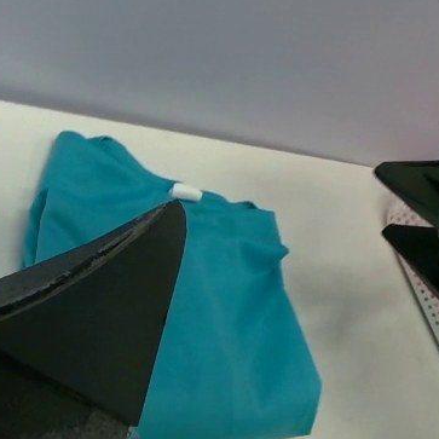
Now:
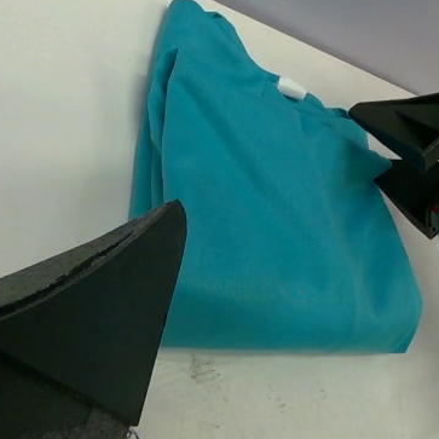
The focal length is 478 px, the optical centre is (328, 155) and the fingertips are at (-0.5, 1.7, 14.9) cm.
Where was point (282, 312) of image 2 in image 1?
[149, 424]
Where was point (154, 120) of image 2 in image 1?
[27, 255]
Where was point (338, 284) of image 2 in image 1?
[215, 385]
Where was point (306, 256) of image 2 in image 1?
[179, 362]
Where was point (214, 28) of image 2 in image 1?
[99, 153]
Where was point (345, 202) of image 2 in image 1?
[236, 298]
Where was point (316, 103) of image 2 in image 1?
[218, 200]
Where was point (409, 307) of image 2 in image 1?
[304, 392]
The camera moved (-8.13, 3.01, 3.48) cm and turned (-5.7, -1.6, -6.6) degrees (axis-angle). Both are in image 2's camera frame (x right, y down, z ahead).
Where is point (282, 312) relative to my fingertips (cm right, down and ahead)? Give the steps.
Same point in image 1: (149, 424)
Lens distortion: small
Corrected for the turn = (149, 424) rotated by (5.7, 1.6, 6.6) degrees = (147, 342)
Disparity in x = 147 − 282 = -135 px
Pixels from centre = 147 − 328 = -181 px
Depth = (focal length × move right − pixels from centre × move ahead) / disparity = (478 × (-8.13) − (-181) × 3.48) / (-135) = (-3886.14 − (-629.88)) / (-135) = -3256.26 / (-135) = 24.1 cm
Right of the camera = (x − centre x) × depth / focal length = (282 − 328) × 24.1 / 478 = -2.3 cm
Down from the camera = (y − centre y) × depth / focal length = (312 − 155) × 24.1 / 478 = 7.9 cm
Offset = (right, down, depth) − fingertips = (-2.3, 7.9, 24.1) − (-0.5, 1.7, 14.9) = (-1.8, 6.2, 9.2) cm
Between the fingers? no
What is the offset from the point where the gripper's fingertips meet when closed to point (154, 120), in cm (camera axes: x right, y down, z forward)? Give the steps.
Same point in image 1: (27, 255)
Lens distortion: small
Corrected for the turn = (27, 255) rotated by (5.7, 1.6, 6.6) degrees = (42, 172)
Disparity in x = 42 − 154 = -112 px
Pixels from centre = 42 − 328 = -286 px
Depth = (focal length × move right − pixels from centre × move ahead) / disparity = (478 × (-8.13) − (-286) × 3.48) / (-112) = (-3886.14 − (-995.28)) / (-112) = -2890.86 / (-112) = 25.8 cm
Right of the camera = (x − centre x) × depth / focal length = (154 − 328) × 25.8 / 478 = -9.4 cm
Down from the camera = (y − centre y) × depth / focal length = (120 − 155) × 25.8 / 478 = -1.9 cm
Offset = (right, down, depth) − fingertips = (-9.4, -1.9, 25.8) − (-0.5, 1.7, 14.9) = (-8.9, -3.6, 10.9) cm
Between the fingers? no
